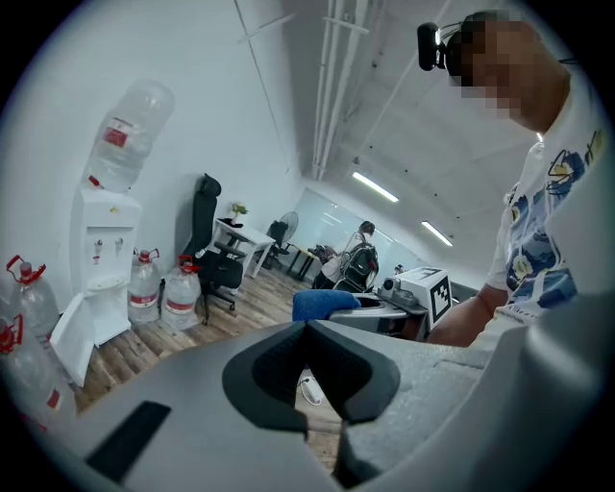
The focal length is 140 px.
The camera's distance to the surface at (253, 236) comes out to 1.8 metres.
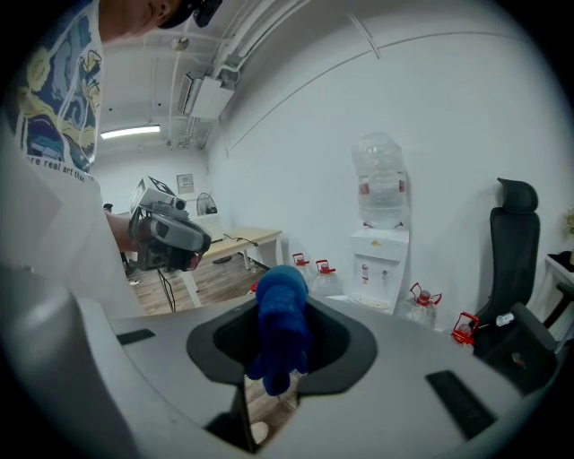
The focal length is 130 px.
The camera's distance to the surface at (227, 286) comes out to 1.7 metres.
